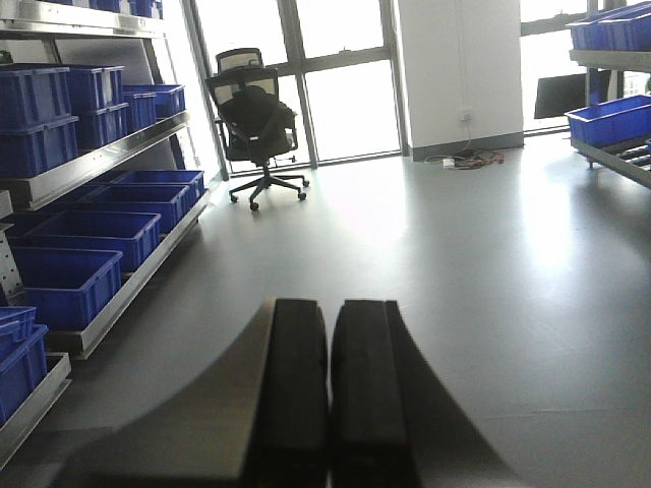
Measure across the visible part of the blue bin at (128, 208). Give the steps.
Real size ≈ 50.4 cm
Edge pixels: (89, 208), (185, 208)
Size in the image = 185 − 89 = 96 px
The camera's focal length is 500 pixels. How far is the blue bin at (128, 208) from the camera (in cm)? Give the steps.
Distance = focal length × real size / size in the image = 500 × 50.4 / 96 = 262.5 cm
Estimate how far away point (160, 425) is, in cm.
7.0
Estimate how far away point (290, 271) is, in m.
2.534
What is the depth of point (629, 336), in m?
1.622
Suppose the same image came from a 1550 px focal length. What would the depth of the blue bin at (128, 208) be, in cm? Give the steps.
Distance = focal length × real size / size in the image = 1550 × 50.4 / 96 = 813.8 cm
